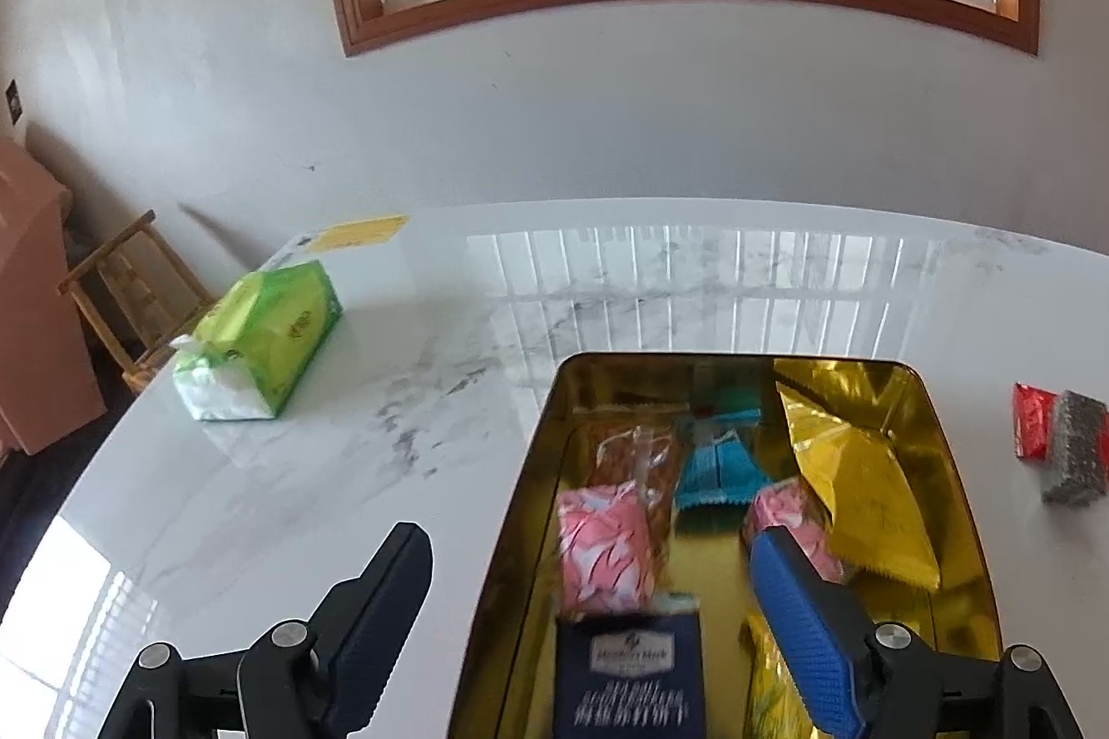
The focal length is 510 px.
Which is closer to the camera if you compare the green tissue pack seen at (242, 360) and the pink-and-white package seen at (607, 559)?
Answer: pink-and-white package
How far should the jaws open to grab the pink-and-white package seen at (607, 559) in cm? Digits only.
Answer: 3.2
